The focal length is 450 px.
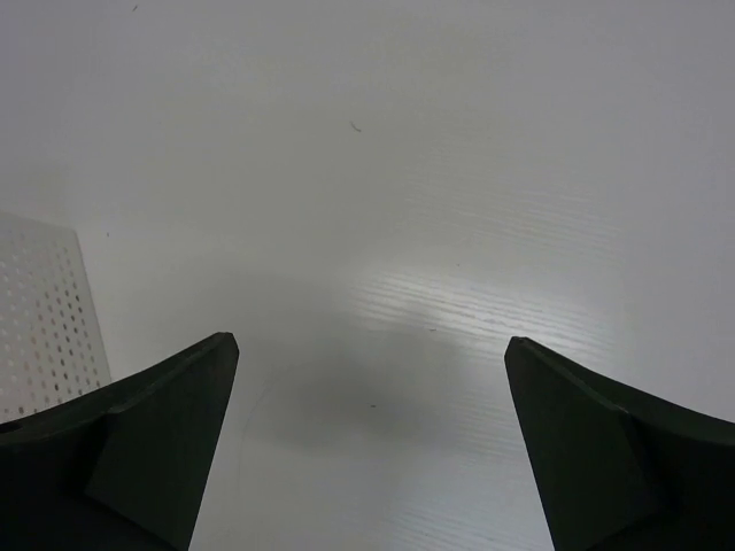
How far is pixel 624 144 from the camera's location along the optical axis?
0.310 meters

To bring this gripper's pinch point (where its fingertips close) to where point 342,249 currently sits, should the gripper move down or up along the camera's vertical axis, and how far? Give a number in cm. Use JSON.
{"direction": "up", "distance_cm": 4.4}

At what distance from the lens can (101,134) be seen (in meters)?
0.344

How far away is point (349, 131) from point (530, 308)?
0.179 metres

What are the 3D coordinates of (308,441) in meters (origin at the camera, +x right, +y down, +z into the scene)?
(-0.047, 0.111, 0.311)

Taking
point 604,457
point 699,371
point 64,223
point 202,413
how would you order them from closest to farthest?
point 604,457 → point 202,413 → point 699,371 → point 64,223

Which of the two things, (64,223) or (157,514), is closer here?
(157,514)

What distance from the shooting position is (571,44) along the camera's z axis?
31.8 cm

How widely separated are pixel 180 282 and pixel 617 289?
0.307 metres

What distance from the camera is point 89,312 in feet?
1.090

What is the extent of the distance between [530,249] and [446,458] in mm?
153

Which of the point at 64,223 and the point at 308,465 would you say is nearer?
the point at 308,465

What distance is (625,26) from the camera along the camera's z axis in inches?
12.41

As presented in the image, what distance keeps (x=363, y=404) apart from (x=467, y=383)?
0.073m

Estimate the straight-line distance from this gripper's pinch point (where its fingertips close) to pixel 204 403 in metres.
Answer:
0.052

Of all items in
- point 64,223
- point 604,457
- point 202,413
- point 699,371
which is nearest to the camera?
point 604,457

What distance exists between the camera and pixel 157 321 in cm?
32.7

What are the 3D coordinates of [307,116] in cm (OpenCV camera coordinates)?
(-5.1, -12.1, 33.2)

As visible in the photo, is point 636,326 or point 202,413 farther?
point 636,326

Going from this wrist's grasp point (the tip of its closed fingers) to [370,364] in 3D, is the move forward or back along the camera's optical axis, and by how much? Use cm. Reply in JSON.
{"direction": "forward", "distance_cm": 16.4}

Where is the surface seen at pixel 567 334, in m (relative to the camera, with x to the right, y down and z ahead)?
(0.130, 0.036, 0.304)

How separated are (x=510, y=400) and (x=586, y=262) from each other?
4.21 inches

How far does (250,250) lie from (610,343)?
0.257m

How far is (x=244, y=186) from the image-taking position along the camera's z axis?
331mm

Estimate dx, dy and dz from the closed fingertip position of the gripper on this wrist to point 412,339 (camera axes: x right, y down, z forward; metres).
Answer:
(0.028, 0.018, 0.163)

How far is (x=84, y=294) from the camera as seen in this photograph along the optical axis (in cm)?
33.4

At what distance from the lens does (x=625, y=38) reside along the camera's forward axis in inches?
12.40
